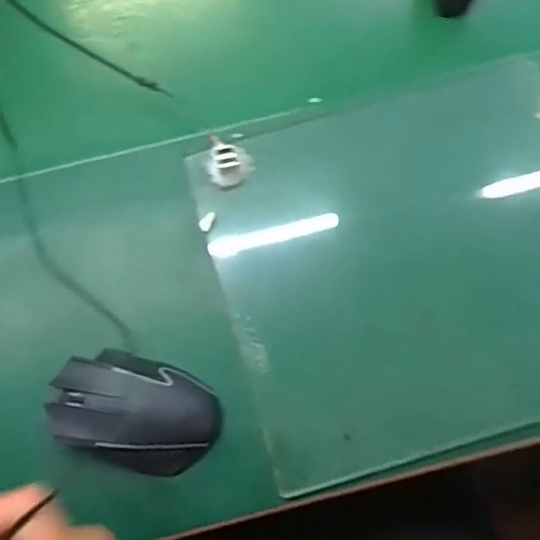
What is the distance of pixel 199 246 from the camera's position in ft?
1.584

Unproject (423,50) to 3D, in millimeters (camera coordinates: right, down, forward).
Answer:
(155, -222, 632)

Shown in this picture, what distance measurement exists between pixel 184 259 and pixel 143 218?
48 millimetres

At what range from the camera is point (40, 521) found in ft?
0.926

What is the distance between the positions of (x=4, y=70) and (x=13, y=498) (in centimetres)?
40.0

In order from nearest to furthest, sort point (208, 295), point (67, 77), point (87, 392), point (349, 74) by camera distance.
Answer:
1. point (87, 392)
2. point (208, 295)
3. point (67, 77)
4. point (349, 74)

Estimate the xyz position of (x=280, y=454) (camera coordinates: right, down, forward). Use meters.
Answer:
(0.007, 0.131, 0.435)

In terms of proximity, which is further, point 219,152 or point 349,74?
point 349,74

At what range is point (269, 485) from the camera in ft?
1.414

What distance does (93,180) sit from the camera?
1.625 feet

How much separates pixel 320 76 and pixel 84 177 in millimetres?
319

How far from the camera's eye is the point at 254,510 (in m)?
0.428

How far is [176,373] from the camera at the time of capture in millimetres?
446

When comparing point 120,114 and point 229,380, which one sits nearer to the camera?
point 229,380

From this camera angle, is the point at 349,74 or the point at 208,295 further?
the point at 349,74

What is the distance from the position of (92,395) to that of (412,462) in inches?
8.99

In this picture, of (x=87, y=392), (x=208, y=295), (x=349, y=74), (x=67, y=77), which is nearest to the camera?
(x=87, y=392)

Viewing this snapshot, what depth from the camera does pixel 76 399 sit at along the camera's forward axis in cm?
41.8

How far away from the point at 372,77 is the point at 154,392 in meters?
0.452

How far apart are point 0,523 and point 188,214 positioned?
0.267 meters

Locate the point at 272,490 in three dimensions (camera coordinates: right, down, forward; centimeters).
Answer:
(0.1, 15.6, 43.0)

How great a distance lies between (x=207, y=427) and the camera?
1.406ft

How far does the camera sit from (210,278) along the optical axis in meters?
0.478
